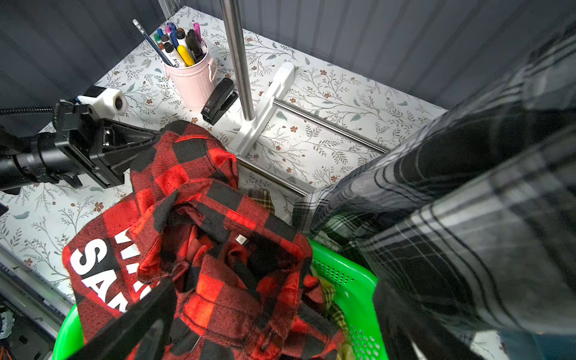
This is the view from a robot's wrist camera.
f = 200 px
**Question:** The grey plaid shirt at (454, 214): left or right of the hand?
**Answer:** right

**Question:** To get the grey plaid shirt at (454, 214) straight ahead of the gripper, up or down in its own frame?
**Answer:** up

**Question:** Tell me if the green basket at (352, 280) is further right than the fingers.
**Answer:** yes

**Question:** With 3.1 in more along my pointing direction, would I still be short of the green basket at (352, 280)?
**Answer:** yes

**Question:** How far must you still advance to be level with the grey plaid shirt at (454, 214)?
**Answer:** 0.6 in

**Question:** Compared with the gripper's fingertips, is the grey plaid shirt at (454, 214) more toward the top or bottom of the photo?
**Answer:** top

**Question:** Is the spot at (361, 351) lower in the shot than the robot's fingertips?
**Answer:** yes

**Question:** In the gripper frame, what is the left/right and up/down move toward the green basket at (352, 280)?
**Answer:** right 4.0 in, down 6.3 in

